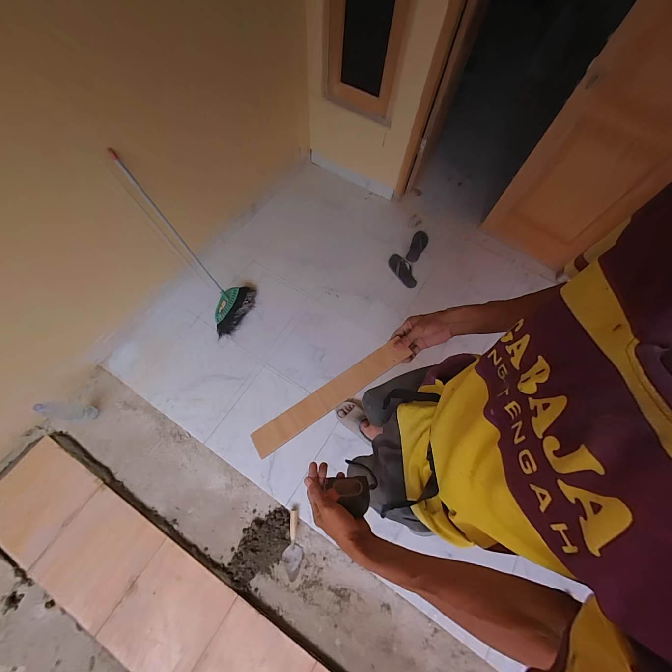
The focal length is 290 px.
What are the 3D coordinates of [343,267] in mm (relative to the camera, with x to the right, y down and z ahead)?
(50, -443, 1878)

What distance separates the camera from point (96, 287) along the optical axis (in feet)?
4.689

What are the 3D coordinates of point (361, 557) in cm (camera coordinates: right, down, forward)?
(4.0, 34.6, 45.1)

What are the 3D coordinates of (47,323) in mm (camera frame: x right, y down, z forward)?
(-1388, -58, 1387)

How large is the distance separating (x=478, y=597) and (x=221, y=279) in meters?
1.769

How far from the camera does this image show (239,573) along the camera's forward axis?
1.277 meters

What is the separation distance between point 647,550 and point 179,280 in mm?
1779

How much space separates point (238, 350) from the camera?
63.85 inches

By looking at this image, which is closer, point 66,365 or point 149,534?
point 149,534

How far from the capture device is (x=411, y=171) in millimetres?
1974

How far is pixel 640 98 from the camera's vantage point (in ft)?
3.730

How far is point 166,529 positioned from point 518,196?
2495 millimetres

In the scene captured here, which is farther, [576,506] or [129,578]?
[129,578]

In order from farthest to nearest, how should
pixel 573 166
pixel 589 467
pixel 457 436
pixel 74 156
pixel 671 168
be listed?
1. pixel 573 166
2. pixel 671 168
3. pixel 74 156
4. pixel 457 436
5. pixel 589 467

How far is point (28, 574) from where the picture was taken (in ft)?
4.037

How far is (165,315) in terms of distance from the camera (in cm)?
166.0

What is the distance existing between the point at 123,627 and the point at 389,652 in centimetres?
110.7

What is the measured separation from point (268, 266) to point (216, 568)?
159.0 centimetres

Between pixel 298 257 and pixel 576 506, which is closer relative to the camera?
pixel 576 506

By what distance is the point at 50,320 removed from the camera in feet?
4.568

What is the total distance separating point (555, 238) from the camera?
1749 mm

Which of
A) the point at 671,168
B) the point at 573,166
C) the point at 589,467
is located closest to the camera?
the point at 589,467

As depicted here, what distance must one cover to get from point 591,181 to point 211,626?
2.661 metres
